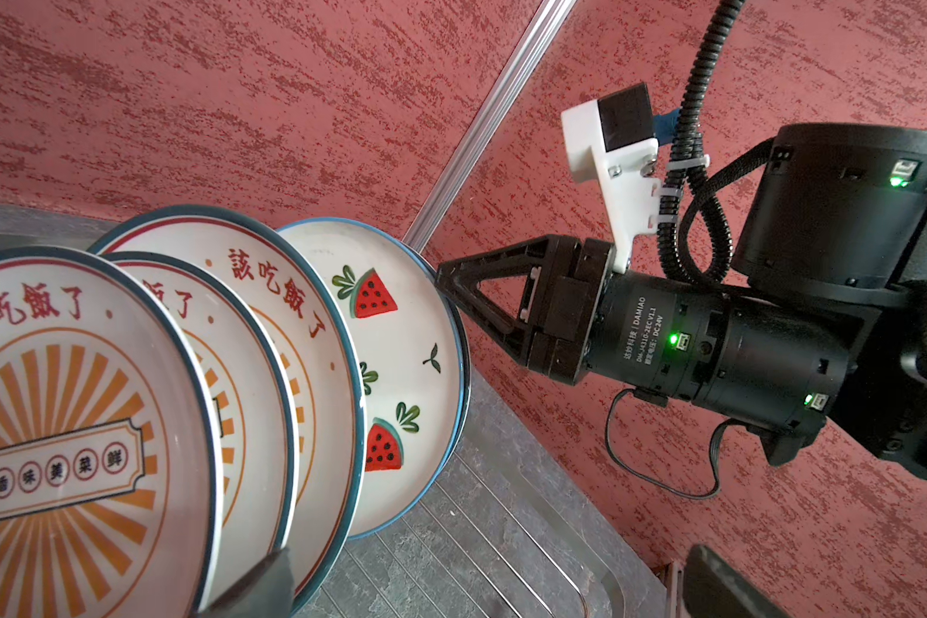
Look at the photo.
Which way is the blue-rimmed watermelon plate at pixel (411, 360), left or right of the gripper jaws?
left
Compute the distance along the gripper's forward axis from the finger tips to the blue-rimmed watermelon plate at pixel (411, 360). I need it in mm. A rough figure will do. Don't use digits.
one hundred seventy-seven millimetres
